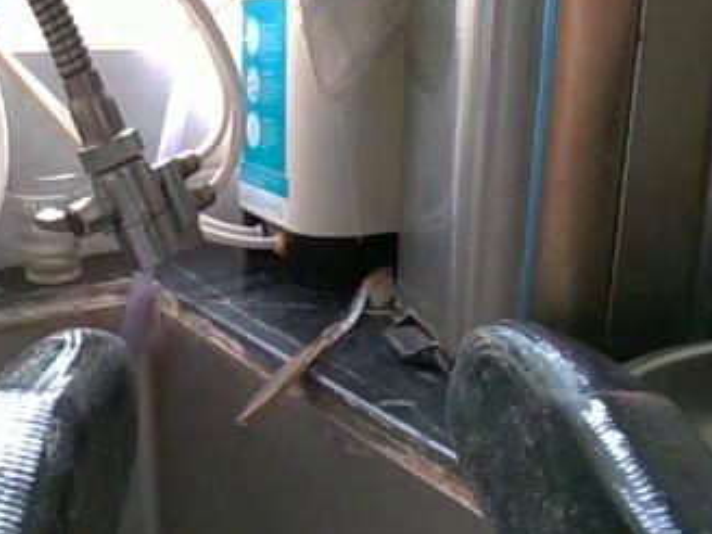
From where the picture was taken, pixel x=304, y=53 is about 41 centimeters away.
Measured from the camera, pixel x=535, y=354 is 9 centimeters away.
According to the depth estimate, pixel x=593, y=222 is 33 centimeters from the camera.
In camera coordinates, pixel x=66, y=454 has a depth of 7 centimeters.
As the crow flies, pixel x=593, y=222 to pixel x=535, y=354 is 26 centimeters.
